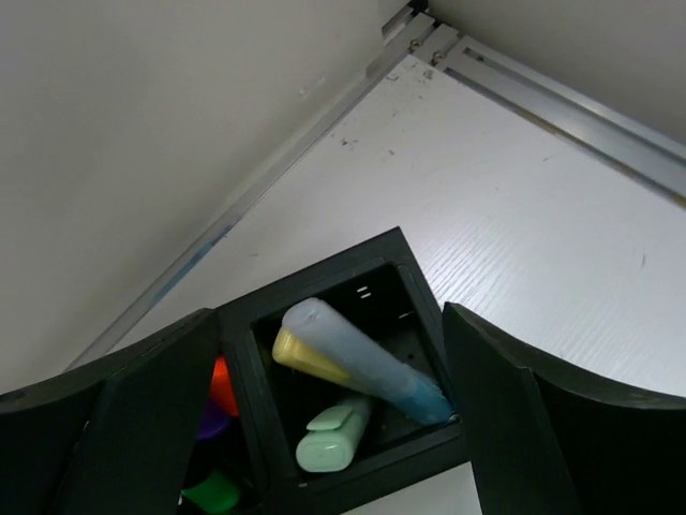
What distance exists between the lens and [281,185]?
1.268 ft

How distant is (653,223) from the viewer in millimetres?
307

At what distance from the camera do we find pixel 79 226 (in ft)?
0.980

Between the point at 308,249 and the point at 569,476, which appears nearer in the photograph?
the point at 569,476

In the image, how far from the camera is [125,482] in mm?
87

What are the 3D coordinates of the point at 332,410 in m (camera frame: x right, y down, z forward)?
(-0.006, 0.068, 0.194)

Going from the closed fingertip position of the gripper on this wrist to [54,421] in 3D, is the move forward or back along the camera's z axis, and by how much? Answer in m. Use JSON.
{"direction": "back", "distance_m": 0.083}

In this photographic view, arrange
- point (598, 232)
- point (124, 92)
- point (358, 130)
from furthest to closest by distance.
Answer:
point (358, 130) → point (598, 232) → point (124, 92)

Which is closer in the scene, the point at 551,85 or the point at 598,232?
the point at 598,232

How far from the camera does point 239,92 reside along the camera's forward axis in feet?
1.068

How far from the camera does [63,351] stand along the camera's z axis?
1.191 ft

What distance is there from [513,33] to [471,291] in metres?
0.241

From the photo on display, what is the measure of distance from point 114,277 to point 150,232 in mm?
49

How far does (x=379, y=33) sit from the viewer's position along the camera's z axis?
15.72 inches

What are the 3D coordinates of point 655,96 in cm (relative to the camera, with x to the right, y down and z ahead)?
(24.4, -12.9, 32.9)

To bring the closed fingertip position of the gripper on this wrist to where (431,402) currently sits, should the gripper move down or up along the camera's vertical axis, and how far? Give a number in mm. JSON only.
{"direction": "down", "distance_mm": 43}

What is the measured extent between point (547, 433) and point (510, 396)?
16 mm

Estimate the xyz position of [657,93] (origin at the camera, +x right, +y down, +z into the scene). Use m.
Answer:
(0.244, -0.130, 0.327)

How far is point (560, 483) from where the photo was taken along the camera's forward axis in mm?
70

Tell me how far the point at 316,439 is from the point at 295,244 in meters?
0.208

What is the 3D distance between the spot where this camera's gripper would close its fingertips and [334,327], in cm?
3.4

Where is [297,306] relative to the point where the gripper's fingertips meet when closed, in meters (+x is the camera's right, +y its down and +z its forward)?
(-0.016, 0.001, 0.039)

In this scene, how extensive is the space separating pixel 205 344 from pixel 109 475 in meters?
0.056

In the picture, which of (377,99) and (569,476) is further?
(377,99)

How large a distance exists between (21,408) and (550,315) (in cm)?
30.7

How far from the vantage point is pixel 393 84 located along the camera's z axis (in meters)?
0.399

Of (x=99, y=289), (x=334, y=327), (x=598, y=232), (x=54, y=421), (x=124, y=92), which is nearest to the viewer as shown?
(x=54, y=421)
